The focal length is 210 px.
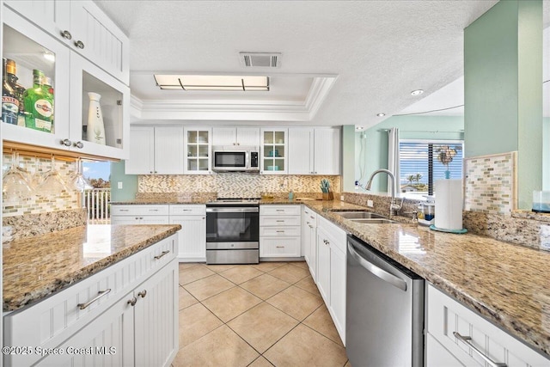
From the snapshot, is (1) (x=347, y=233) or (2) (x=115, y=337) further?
(1) (x=347, y=233)

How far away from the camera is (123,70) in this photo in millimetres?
1425

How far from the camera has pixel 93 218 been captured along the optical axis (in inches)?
189

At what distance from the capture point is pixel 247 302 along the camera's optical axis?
85.6 inches

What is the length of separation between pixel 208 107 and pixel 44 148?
7.86 feet

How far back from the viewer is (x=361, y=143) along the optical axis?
4.51 metres

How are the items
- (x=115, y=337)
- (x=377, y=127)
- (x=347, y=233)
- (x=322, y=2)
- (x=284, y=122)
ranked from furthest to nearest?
1. (x=377, y=127)
2. (x=284, y=122)
3. (x=347, y=233)
4. (x=322, y=2)
5. (x=115, y=337)

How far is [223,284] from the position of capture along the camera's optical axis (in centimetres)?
256

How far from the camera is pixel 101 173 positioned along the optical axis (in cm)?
403

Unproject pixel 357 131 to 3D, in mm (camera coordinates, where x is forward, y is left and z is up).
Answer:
(4164, -1608, 1027)

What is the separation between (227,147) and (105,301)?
9.29 feet

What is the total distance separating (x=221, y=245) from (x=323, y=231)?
1.71 metres

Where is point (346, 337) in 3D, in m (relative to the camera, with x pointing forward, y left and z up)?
(1.44, -0.49, -1.05)

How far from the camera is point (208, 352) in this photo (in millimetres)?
1553

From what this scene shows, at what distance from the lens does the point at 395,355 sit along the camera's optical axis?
0.91 meters

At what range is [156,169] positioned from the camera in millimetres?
3533

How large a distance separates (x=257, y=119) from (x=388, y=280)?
281 cm

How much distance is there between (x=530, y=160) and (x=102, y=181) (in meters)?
6.32

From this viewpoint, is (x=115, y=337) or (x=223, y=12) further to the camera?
(x=223, y=12)

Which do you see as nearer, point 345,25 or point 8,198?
point 8,198

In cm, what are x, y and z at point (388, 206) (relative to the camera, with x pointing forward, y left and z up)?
(207, -111, -23)

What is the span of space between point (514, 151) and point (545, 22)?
972 mm

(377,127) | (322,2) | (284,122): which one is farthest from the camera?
(377,127)
